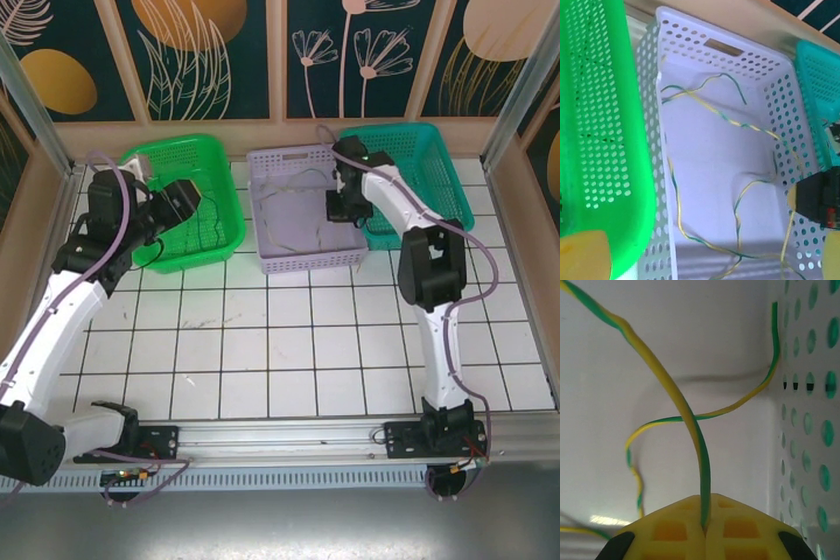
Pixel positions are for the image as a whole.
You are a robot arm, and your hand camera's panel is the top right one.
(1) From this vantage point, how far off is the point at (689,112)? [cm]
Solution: 51.3 cm.
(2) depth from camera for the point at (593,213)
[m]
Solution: 0.354 m.
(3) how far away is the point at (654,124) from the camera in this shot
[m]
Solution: 0.396 m.
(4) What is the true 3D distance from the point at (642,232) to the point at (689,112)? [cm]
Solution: 23.9 cm.
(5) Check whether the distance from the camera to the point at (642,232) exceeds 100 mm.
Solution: Yes.
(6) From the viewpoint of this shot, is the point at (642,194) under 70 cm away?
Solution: Yes.
